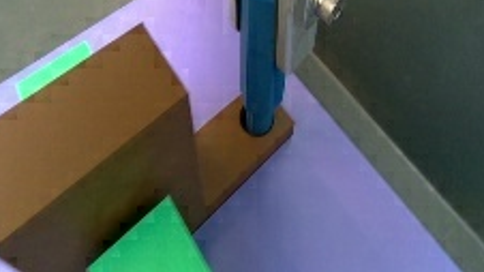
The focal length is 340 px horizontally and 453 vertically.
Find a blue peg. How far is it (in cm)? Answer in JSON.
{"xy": [260, 39], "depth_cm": 14.0}
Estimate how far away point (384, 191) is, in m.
0.179
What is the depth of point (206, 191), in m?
0.164
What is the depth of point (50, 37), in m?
0.288
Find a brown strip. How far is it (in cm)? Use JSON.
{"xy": [236, 168], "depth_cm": 17.2}
